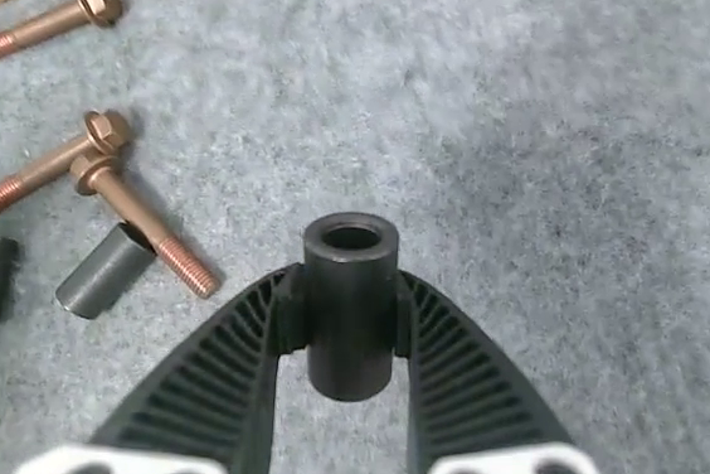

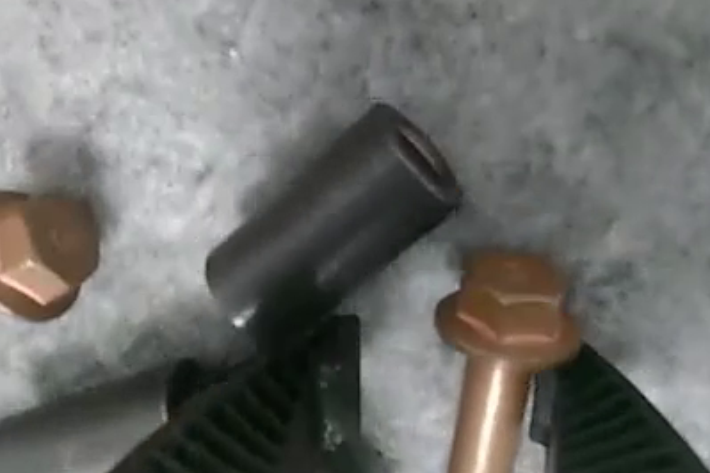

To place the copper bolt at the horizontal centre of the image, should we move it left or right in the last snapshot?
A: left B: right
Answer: A
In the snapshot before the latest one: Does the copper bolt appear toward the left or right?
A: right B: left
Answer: B
